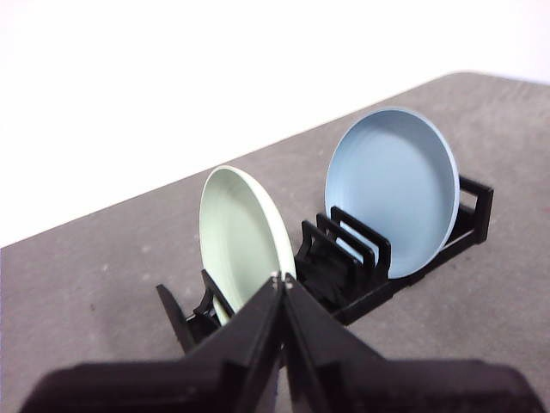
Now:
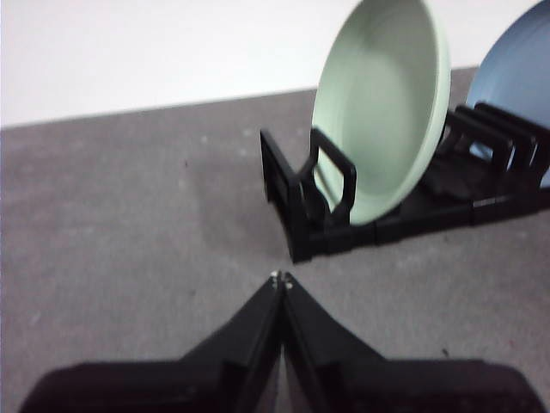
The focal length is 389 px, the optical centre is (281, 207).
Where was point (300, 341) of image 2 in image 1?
on the gripper
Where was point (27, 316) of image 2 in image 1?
out of view
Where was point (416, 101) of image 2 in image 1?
[275, 260]
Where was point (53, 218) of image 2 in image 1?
out of view
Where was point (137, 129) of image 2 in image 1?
[34, 267]
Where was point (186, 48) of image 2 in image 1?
[66, 170]
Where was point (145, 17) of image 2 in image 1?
[17, 153]
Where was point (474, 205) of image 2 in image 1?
[344, 309]
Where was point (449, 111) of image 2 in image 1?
[311, 224]
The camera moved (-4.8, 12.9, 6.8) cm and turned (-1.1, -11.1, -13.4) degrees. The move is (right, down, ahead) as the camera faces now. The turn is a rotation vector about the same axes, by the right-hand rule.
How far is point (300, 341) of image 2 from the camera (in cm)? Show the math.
Match in image 1: it moves with the camera, so can't triangulate
Depth by eye: about 8.8 cm
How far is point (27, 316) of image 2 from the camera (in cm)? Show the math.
Match in image 1: out of view, so can't triangulate
Depth by eye: about 29.1 cm
